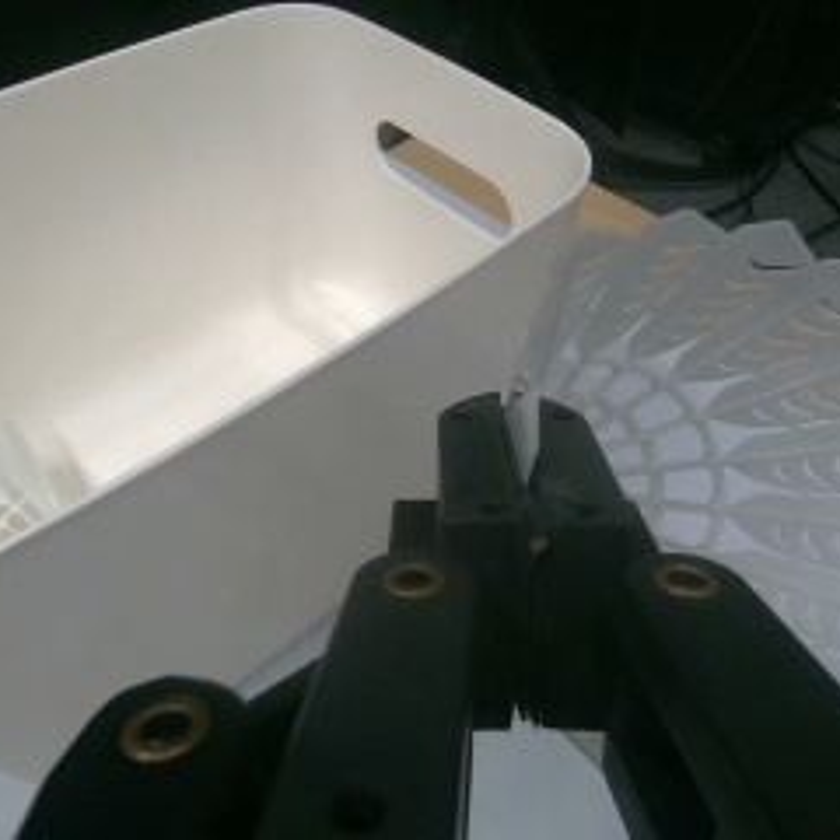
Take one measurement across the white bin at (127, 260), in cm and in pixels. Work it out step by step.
Actual span ≈ 22.6 cm
Edge pixels: (32, 85), (240, 676)
Apparent span = √((240 - 32)² + (676 - 85)²) = 627 px
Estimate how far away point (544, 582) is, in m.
0.079
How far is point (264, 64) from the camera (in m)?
0.328
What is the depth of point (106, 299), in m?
0.344
